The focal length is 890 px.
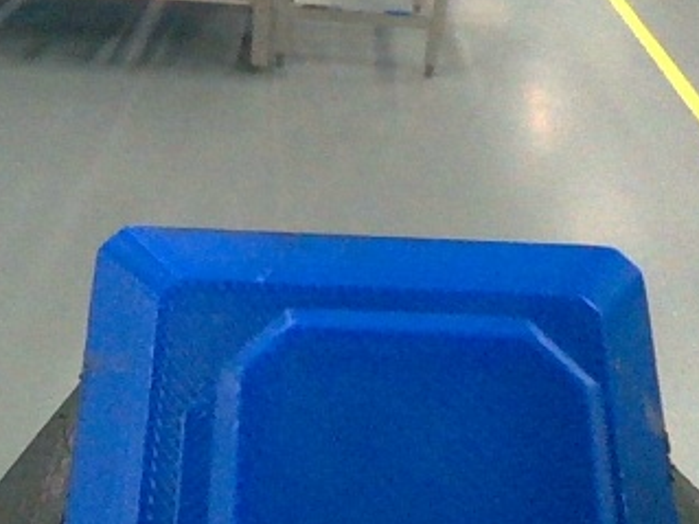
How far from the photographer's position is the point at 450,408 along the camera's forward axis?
69 mm

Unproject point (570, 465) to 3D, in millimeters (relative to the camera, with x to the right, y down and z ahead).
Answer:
(16, 15, 68)

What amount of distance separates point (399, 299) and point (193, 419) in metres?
0.018

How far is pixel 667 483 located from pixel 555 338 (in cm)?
1.3

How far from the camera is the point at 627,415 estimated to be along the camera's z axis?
0.068 meters

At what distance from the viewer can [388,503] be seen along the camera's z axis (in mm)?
67

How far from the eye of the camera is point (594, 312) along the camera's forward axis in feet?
0.233

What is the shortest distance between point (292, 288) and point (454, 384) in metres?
0.014

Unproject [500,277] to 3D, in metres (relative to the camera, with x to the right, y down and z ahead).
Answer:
(0.012, 0.001, 0.071)

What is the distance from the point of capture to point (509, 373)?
7.0cm

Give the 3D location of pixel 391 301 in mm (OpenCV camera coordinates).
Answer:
(3, 3, 69)

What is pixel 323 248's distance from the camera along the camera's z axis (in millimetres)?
71

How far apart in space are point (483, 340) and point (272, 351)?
16mm

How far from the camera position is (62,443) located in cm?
7.6

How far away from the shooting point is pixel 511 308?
70 mm

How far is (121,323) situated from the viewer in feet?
0.219
